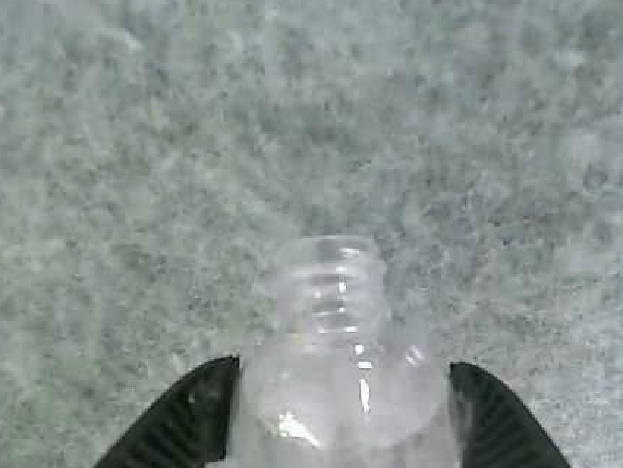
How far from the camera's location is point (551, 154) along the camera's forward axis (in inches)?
5.51

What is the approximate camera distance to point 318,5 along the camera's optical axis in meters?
0.131

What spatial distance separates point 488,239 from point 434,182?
18mm

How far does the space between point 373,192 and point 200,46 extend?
0.147 ft

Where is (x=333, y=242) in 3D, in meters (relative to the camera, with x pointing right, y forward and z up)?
(0.005, 0.144, -0.002)

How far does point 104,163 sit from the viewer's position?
0.454ft

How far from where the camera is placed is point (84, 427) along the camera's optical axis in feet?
0.506

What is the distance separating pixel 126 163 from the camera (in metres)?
0.139

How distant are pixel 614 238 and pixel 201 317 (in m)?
0.095

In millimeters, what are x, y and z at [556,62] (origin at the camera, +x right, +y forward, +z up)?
(50, 135, 35)

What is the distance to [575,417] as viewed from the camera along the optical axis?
0.158 m

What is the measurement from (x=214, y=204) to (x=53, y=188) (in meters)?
0.032

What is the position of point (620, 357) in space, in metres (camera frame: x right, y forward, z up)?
(0.075, 0.154, -0.030)

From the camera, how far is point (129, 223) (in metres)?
0.142

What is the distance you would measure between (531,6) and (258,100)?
58 millimetres

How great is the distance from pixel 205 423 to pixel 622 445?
112 millimetres

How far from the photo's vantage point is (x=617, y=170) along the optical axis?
5.56 inches

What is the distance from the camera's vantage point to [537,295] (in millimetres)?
149
